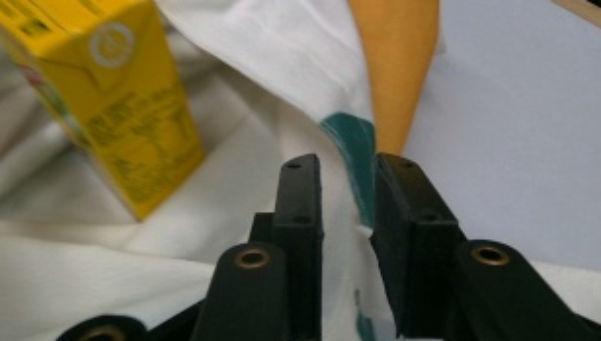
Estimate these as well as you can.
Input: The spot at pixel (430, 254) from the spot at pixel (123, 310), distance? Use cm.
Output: Somewhere around 10.7 centimetres.
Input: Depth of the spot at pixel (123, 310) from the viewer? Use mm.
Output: Approximately 139 millimetres.
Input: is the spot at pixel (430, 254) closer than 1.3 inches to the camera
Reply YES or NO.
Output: NO
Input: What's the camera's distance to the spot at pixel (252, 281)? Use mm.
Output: It's about 64 millimetres away.
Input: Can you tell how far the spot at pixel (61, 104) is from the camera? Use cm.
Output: Somewhere near 14.4 centimetres.
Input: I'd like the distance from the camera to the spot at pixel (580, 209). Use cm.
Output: The camera is 20.8 centimetres from the spot at pixel (580, 209).
